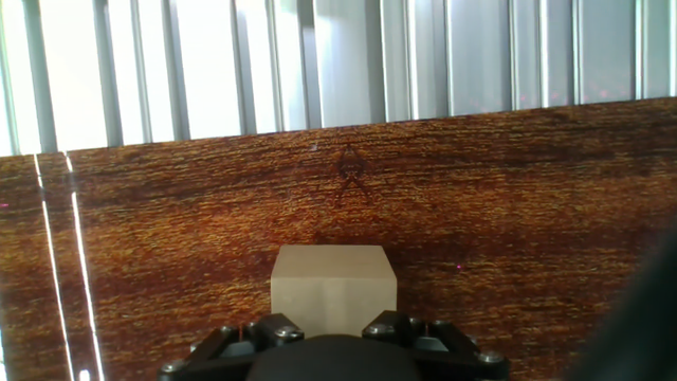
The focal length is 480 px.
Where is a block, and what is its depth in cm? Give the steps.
Pixel: (333, 290)
Endpoints: (271, 291), (397, 291)
Size in the image = 397 - 271 = 126 px
Actual size: about 5.1 cm
Distance = focal length * actual size / size in the image = 480 * 5.1 / 126 = 19.4 cm
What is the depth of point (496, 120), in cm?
29.3
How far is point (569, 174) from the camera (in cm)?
29.7
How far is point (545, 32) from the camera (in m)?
0.291
